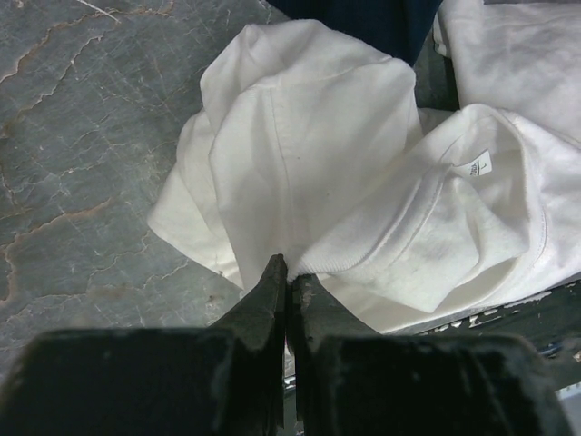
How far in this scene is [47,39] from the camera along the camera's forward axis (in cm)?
21.7

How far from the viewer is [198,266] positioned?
0.266 meters

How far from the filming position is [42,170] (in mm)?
234

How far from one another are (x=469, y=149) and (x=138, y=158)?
20.9cm

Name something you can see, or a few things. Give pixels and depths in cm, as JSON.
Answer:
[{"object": "t-shirt", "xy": [345, 173], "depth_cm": 15.8}]

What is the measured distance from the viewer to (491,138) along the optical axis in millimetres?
195

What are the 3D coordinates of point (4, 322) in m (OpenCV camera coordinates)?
(-0.210, 0.076, 0.253)

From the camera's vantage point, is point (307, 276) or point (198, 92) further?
point (198, 92)

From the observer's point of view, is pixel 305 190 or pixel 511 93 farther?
pixel 511 93

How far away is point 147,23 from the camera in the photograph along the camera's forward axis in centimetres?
22.4

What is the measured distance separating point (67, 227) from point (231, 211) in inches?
6.26

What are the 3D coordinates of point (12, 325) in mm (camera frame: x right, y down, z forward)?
(-206, 79, 254)

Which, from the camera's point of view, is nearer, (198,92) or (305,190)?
(305,190)

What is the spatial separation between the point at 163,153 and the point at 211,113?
6.7 centimetres

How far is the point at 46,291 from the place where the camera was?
0.252 m

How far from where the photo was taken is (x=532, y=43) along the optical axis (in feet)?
0.803

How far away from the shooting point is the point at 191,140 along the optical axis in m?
0.211

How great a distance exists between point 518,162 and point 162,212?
211 mm
